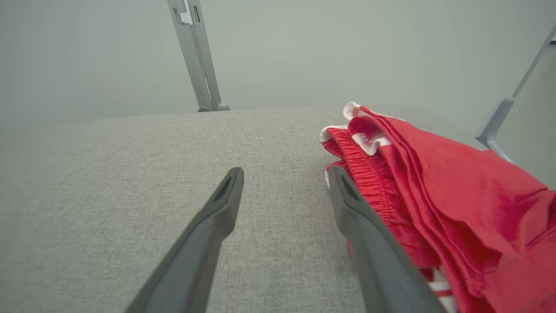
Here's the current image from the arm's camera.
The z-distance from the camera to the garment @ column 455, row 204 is 0.130 metres.
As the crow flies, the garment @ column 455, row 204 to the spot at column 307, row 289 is 0.112 metres.
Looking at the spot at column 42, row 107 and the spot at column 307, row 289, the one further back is the spot at column 42, row 107.
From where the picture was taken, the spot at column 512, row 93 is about 0.669 metres away.
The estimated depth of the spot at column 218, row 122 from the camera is 0.346 metres.
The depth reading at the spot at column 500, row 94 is 0.672 metres.
